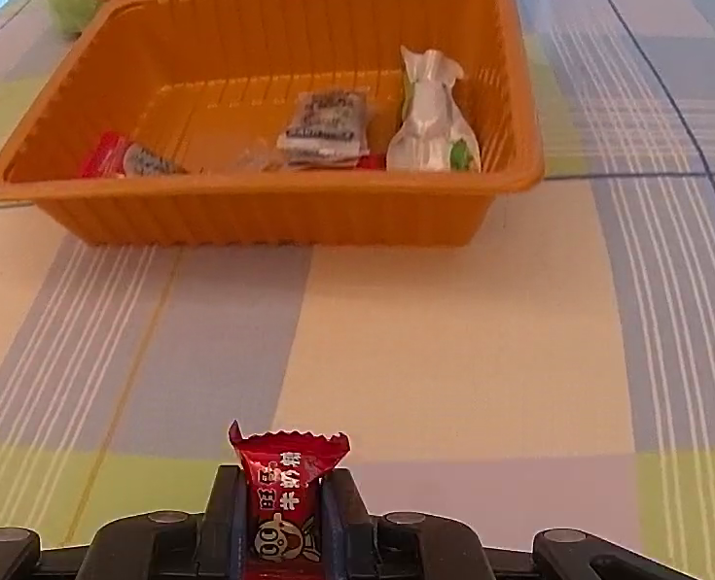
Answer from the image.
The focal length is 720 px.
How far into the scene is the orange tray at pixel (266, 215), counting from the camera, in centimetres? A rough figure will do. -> 34 centimetres.
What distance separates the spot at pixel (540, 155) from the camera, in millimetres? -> 297 millimetres.
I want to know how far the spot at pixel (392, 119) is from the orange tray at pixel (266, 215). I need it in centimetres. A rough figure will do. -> 13 centimetres.
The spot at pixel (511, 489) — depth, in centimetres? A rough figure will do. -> 26 centimetres.
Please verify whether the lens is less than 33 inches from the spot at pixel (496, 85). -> Yes.
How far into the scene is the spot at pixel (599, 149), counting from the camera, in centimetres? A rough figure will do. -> 40 centimetres.
